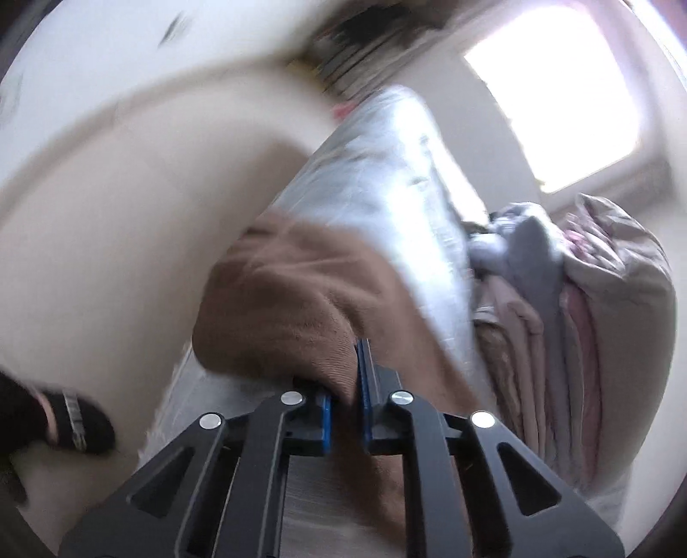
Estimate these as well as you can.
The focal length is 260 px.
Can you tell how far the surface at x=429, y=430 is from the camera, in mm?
63

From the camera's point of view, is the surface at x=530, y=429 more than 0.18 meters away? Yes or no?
Yes.

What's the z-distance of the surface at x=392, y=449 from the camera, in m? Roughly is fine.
0.07

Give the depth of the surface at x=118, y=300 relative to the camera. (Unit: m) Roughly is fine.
0.41

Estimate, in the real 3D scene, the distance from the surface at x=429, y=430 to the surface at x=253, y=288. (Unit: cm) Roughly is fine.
9

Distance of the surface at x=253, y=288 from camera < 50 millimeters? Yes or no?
No.

